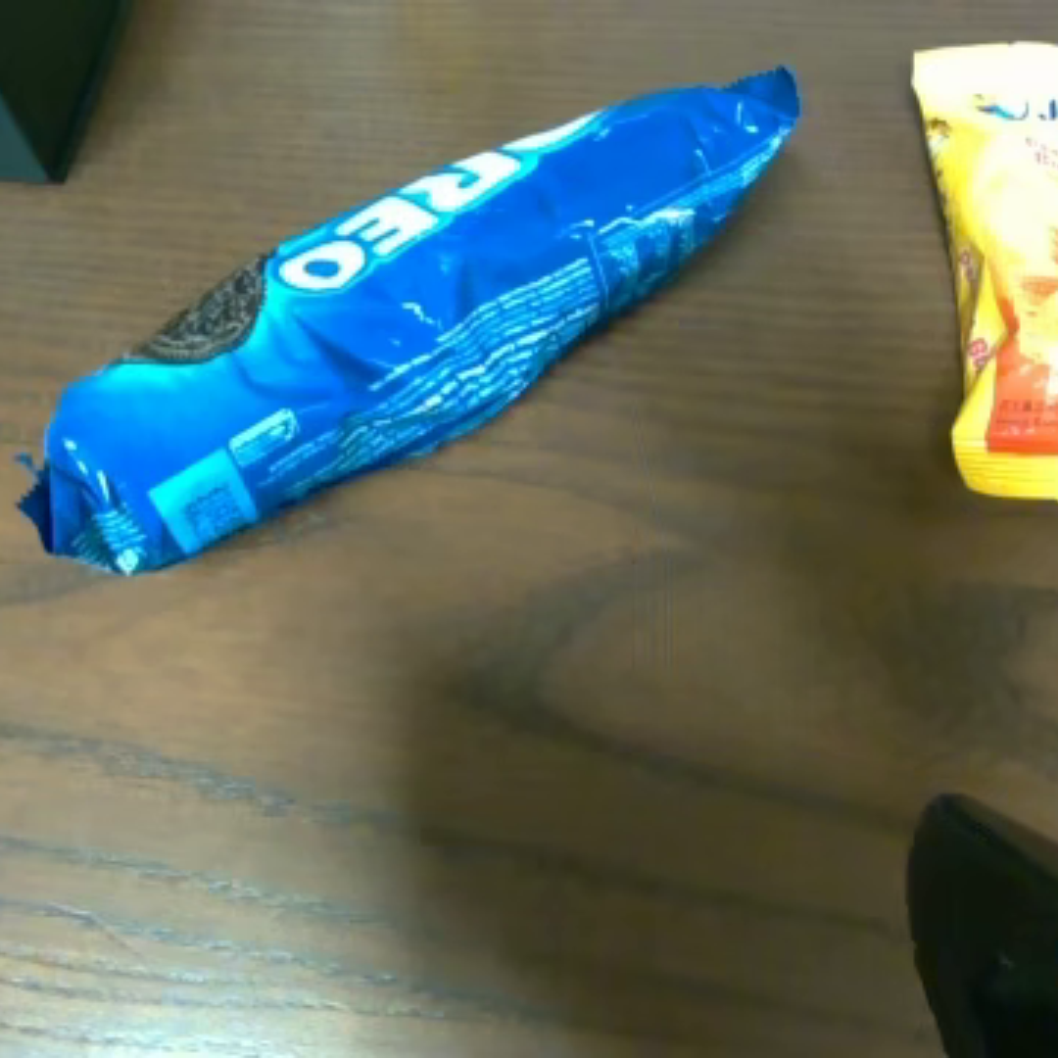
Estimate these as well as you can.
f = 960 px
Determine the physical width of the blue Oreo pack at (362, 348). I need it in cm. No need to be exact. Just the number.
5

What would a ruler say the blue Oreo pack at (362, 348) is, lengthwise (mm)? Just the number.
173

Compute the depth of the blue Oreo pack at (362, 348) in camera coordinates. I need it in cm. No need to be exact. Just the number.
19

